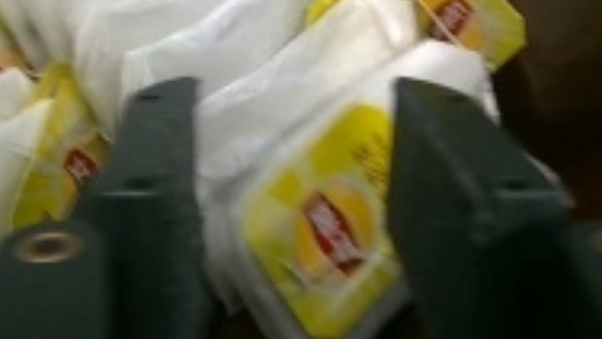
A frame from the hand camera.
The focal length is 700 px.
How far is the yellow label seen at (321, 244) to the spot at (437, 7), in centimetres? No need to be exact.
~5 cm
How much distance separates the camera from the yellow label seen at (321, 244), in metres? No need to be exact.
~0.11 m
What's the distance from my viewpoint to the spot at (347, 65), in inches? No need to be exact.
~4 in
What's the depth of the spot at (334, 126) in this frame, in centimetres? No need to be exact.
~11 cm
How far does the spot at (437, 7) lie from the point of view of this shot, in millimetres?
~123 mm
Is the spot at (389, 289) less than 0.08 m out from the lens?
No
